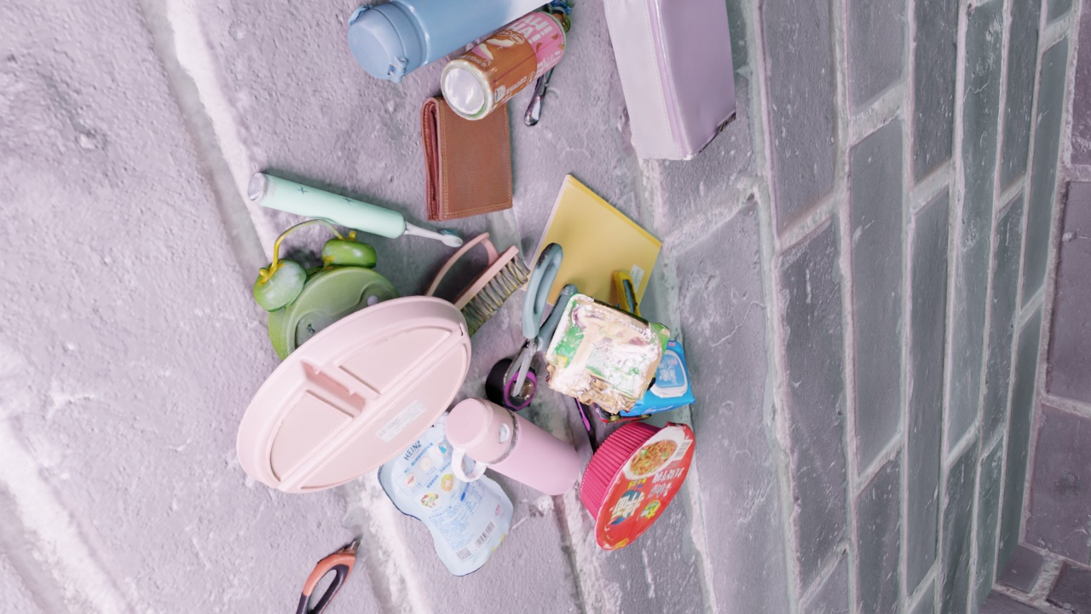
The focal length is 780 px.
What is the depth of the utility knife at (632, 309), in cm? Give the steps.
Edge pixels: (618, 271), (654, 383)
Real size across the view ≈ 14.5 cm
Apparent size = √((654 - 618)² + (383 - 271)²) = 118 px
Depth = focal length × real size / apparent size = 780 × 14.5 / 118 = 95.8 cm
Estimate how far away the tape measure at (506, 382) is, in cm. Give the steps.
Edge pixels: (488, 374), (534, 396)
Real size across the view ≈ 5.8 cm
Apparent size = √((534 - 488)² + (396 - 374)²) = 51 px
Depth = focal length × real size / apparent size = 780 × 5.8 / 51 = 88.7 cm
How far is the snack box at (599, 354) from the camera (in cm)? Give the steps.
Edge pixels: (553, 335), (654, 377)
Real size across the view ≈ 12.6 cm
Apparent size = √((654 - 553)² + (377 - 335)²) = 109 px
Depth = focal length × real size / apparent size = 780 × 12.6 / 109 = 90.2 cm
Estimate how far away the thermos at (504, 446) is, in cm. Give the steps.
Edge pixels: (445, 436), (581, 459)
Real size across the view ≈ 15.2 cm
Apparent size = √((581 - 445)² + (459 - 436)²) = 138 px
Depth = focal length × real size / apparent size = 780 × 15.2 / 138 = 85.9 cm
